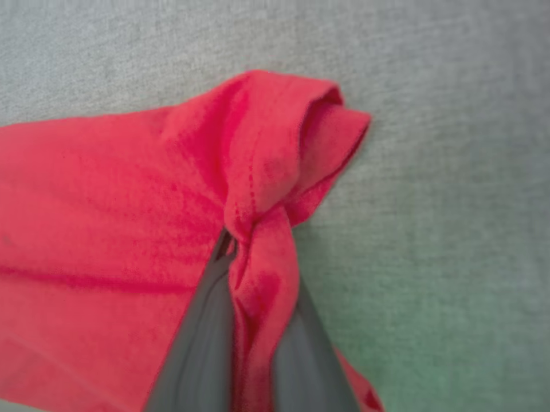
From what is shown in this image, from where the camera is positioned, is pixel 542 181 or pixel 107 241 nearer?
pixel 542 181

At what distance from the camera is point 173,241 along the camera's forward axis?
10.3 centimetres

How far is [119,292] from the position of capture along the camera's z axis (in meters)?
0.114

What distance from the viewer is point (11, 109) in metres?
0.131

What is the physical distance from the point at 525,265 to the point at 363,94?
67 millimetres

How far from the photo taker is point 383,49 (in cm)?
8.8

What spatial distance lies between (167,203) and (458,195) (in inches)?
3.76

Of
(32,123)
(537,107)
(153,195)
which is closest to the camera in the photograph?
(537,107)

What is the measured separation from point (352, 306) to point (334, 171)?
0.044m

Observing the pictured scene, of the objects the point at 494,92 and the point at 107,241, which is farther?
the point at 107,241

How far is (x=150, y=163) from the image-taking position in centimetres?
10.3

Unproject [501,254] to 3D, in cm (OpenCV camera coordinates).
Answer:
(6.4, 1.4, 8.3)

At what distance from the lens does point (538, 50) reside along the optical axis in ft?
0.257

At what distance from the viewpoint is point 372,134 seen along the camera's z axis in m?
0.090

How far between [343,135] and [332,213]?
0.025 metres

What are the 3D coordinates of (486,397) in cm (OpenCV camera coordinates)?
(6.4, 5.8, 8.7)

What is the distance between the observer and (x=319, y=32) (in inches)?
3.63

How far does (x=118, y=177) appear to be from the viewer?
0.108 metres

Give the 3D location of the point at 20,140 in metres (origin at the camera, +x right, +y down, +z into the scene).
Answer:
(-0.125, -0.032, 0.124)

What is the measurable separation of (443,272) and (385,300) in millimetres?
19

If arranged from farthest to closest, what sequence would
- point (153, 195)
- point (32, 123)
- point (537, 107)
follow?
point (32, 123) → point (153, 195) → point (537, 107)
